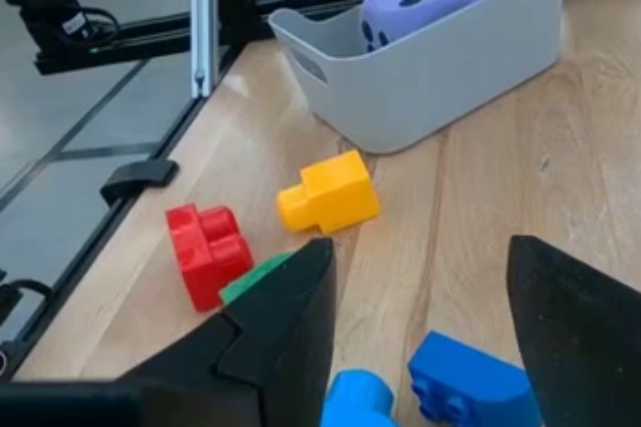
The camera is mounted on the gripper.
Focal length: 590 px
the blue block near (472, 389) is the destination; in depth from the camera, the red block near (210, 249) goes closer
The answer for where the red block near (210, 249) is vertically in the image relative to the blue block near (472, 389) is up.
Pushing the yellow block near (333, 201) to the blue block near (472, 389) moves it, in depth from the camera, closer
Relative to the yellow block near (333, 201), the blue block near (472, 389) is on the right in the image.
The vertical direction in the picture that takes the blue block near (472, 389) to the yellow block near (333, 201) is up.
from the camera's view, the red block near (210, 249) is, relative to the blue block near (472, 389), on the left.
